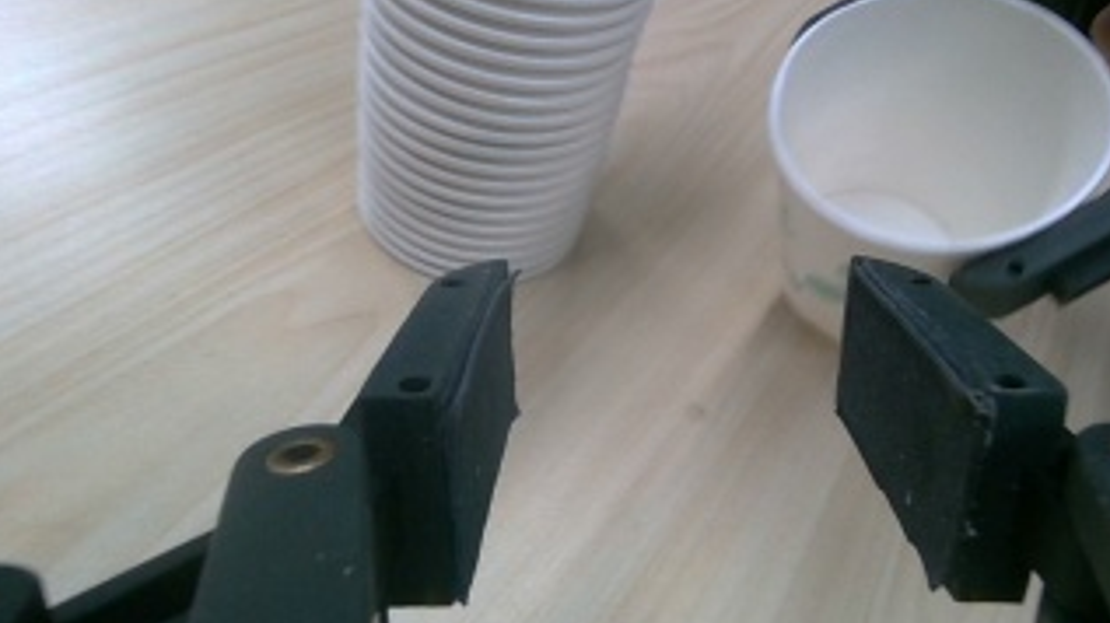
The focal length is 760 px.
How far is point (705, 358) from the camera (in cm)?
23.3
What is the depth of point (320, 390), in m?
0.19
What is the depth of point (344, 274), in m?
0.22
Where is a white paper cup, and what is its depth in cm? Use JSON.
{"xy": [943, 92], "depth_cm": 19.2}
